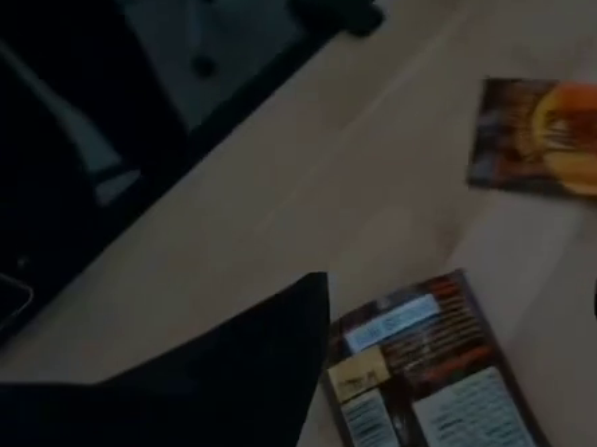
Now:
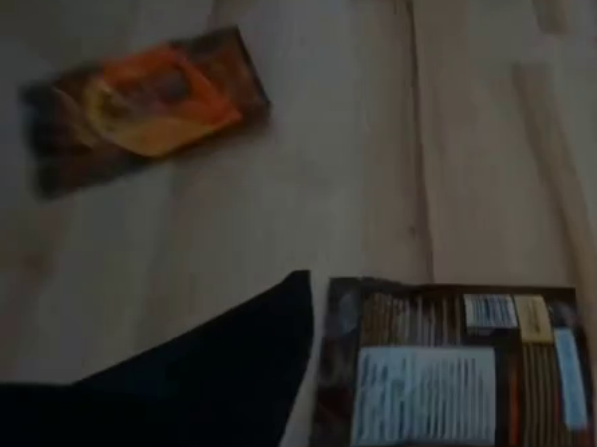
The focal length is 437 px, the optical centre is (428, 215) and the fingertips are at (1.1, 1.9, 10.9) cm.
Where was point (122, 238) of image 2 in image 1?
[517, 256]
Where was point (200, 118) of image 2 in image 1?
out of view
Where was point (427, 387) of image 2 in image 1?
out of view
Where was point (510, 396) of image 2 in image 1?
out of view
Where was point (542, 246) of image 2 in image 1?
out of view
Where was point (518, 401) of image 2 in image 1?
out of view
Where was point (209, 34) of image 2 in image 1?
out of view
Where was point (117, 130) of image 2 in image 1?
[550, 153]
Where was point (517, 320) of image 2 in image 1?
out of view
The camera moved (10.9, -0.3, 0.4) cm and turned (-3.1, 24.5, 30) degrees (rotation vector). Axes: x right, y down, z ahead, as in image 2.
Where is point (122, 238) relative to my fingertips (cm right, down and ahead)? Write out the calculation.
Match in image 1: (517, 256)
Lens distortion: small
Corrected for the turn = (517, 256) rotated by (3.1, -24.5, -30) degrees = (338, 232)
Parallax in x = 338 − 122 = 216 px
Pixels from centre = 338 − 428 = -90 px
Depth = (focal length × move right − pixels from centre × move ahead) ÷ parallax = (437 × 10.9 − (-90) × 0.4) ÷ 216 = (4763.3 − (-36)) ÷ 216 = 4799.3 ÷ 216 = 22.2 cm
Right of the camera ≈ -15.8 cm
Down from the camera ≈ 1.2 cm
From the fingertips = (right, down, depth) − fingertips = (-15.8, 1.2, 22.2) − (1.1, 1.9, 10.9) = (-16.9, -0.7, 11.3) cm
Would the fingertips close on that exact spot? no
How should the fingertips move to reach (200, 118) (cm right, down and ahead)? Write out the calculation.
Match in image 1: out of view, so can't triangulate
Estimated depth ≈ 23.8 cm
Right of the camera ≈ -12.6 cm
Down from the camera ≈ -5.3 cm
From the fingertips = (right, down, depth) − fingertips = (-12.6, -5.3, 23.8) − (1.1, 1.9, 10.9) = (-13.7, -7.2, 12.9) cm
Would the fingertips close on that exact spot? no
